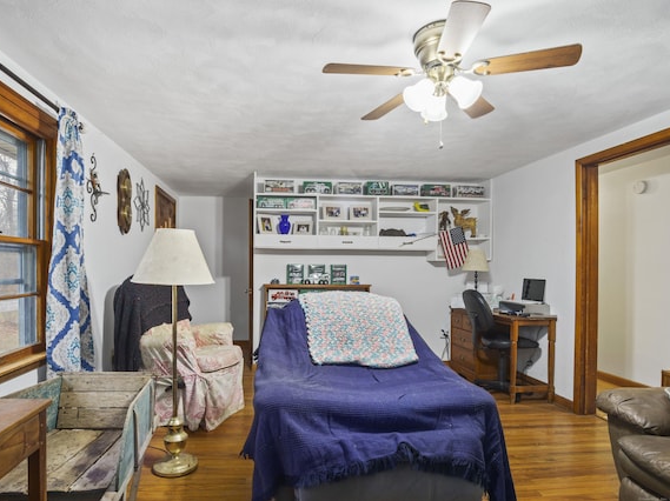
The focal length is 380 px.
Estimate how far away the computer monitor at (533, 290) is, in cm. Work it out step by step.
Edges: (521, 290), (545, 290)
True span ≈ 24.5 cm
Span in the image = 545 - 521 = 24 px
Depth = focal length * true span / span in the image = 380 * 24.5 / 24 = 387.9 cm
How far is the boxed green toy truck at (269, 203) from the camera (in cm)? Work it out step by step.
Edges: (255, 202), (286, 203)
True span ≈ 36.4 cm
Span in the image = sqrt((286 - 255)^2 + (203 - 202)^2) = 31 px
Depth = focal length * true span / span in the image = 380 * 36.4 / 31 = 446.2 cm
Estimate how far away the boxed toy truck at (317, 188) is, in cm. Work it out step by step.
Edges: (301, 187), (332, 187)
True span ≈ 37.6 cm
Span in the image = 332 - 301 = 31 px
Depth = focal length * true span / span in the image = 380 * 37.6 / 31 = 460.9 cm
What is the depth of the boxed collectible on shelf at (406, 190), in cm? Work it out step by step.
Edges: (390, 189), (419, 190)
True span ≈ 35.7 cm
Span in the image = sqrt((419 - 390)^2 + (190 - 189)^2) = 29 px
Depth = focal length * true span / span in the image = 380 * 35.7 / 29 = 467.8 cm
